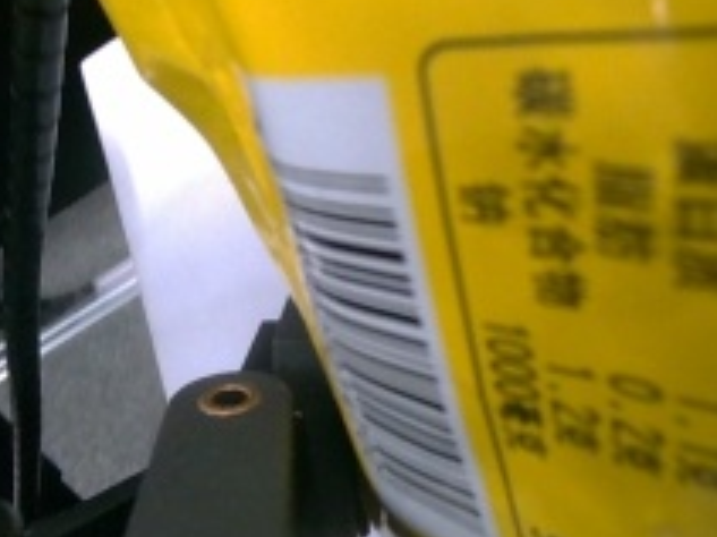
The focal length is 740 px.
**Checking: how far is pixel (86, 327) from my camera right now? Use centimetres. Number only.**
134.9

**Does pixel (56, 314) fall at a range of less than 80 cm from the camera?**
No

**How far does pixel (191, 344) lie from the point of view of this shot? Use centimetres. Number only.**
25.9

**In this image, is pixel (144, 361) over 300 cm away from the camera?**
No

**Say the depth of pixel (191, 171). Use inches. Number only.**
12.3

